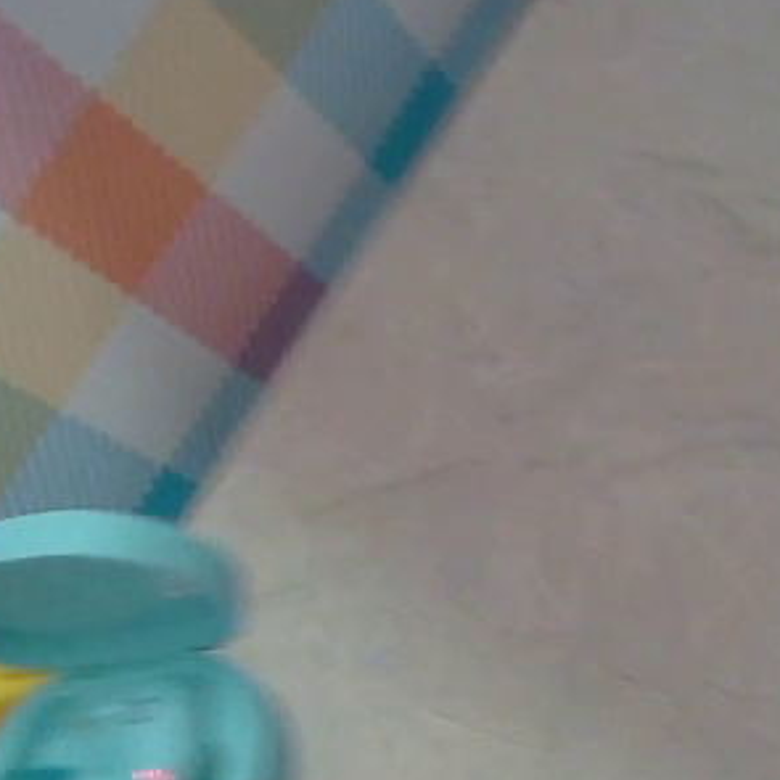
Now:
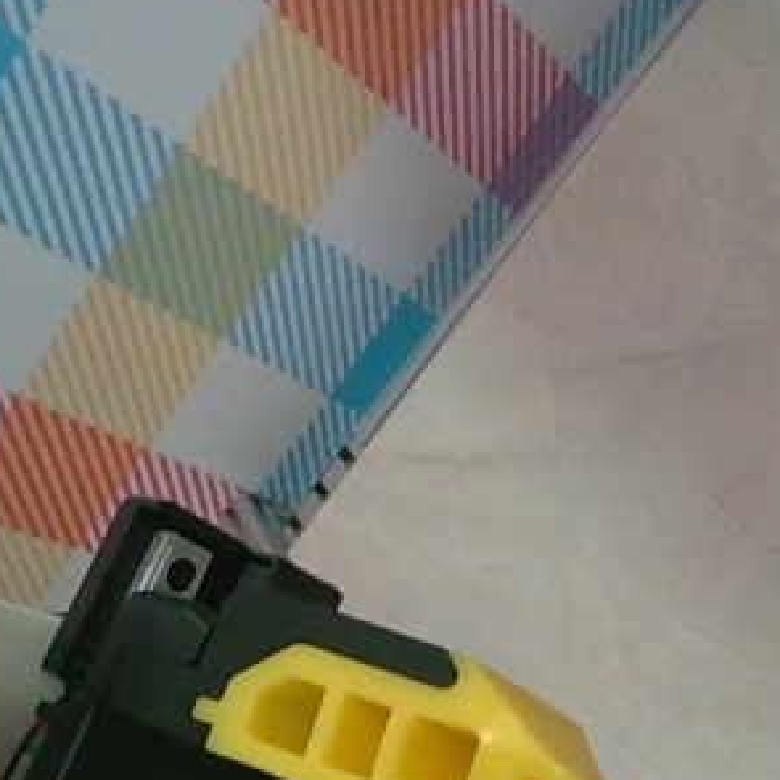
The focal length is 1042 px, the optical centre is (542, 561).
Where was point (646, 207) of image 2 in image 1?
[371, 363]
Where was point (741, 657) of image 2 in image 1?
[485, 732]
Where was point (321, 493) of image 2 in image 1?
hidden
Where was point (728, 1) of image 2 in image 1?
[424, 192]
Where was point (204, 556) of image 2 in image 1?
moved
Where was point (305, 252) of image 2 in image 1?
[62, 433]
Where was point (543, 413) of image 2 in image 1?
[296, 551]
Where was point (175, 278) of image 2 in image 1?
out of view
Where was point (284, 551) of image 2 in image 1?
hidden
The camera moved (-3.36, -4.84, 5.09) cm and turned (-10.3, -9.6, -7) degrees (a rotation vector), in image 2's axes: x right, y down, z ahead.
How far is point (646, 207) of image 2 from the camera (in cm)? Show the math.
Match in image 1: (371, 363)
Lens distortion: small
With the camera's turn undone = (371, 363) rotated by (10.3, 9.6, 7) degrees = (581, 154)
Parallax in x = 581 - 646 = -65 px
Pixels from centre = 581 - 542 = 39 px
Depth = (focal length × move right - pixels from centre × move ahead) / parallax = (1042 × (-3.36) - 39 × 5.09) / (-65) = (-3501.12 - 198.51) / (-65) = -3699.63 / (-65) = 56.9 cm
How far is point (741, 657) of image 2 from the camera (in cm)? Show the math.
Match in image 1: (485, 732)
Lens distortion: small
With the camera's turn undone = (485, 732) rotated by (10.3, 9.6, 7) degrees = (651, 546)
Parallax in y = 546 - 657 = -111 px
Pixels from centre = 546 - 561 = -15 px
Depth = (focal length × move down - pixels from centre × move ahead) / parallax = (1042 × (-4.84) - (-15) × 5.09) / (-111) = (-5043.28 - (-76.35)) / (-111) = -4966.93 / (-111) = 44.7 cm
